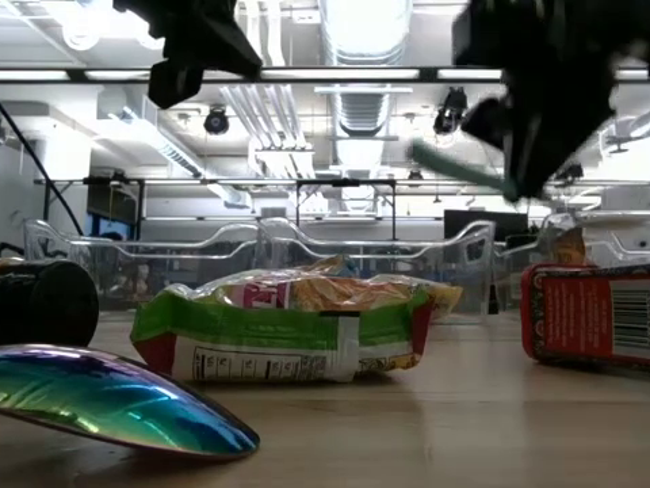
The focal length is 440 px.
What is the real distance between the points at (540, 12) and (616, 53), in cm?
6.1
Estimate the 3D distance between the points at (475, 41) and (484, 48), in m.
0.012
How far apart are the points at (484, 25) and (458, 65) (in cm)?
4.4
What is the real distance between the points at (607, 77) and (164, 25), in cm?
38.1
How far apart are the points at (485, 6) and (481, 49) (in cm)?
3.3
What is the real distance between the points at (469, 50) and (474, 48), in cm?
0.5
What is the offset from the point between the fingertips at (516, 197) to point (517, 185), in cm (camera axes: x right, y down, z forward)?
-0.2, -0.8, -0.8
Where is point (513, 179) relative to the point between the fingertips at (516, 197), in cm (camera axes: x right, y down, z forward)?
0.0, -1.3, 0.5
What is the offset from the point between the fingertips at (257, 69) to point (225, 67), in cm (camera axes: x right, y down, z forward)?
-3.0, -0.1, -0.3
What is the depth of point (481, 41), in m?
0.306
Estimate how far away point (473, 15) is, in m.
0.298
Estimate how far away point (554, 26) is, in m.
0.295
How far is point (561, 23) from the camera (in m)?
0.296
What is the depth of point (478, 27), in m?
0.294
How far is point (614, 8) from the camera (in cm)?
23.0
